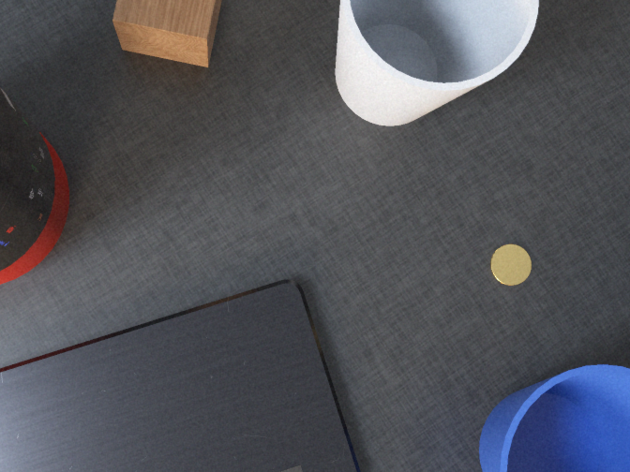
Compute the norm of the vector from the coin @ (510, 264) to the spot at pixel (369, 7). (Unit: centimetres)
14.8

How far is the coin @ (510, 264) from where the picture was taken (centimetres)?
46.6

Estimate how far from the lens the spot at pixel (110, 361) is. (Unit: centimetres)
43.0

From the camera, how far is the cup @ (424, 51) (centimetres)?
47.1

